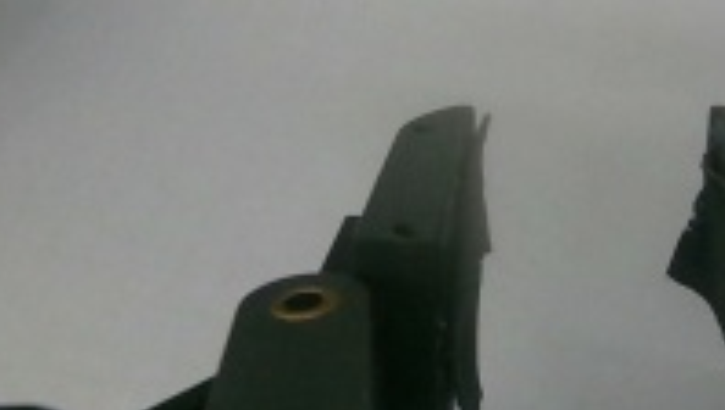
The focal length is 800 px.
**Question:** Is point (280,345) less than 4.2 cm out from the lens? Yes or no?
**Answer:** no

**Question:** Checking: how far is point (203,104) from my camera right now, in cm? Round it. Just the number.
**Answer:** 22

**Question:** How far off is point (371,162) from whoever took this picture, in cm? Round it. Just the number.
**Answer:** 19

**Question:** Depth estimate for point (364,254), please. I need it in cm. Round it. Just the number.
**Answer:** 8

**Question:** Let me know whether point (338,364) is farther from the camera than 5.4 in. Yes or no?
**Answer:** no

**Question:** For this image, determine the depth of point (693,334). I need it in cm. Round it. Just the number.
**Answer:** 14

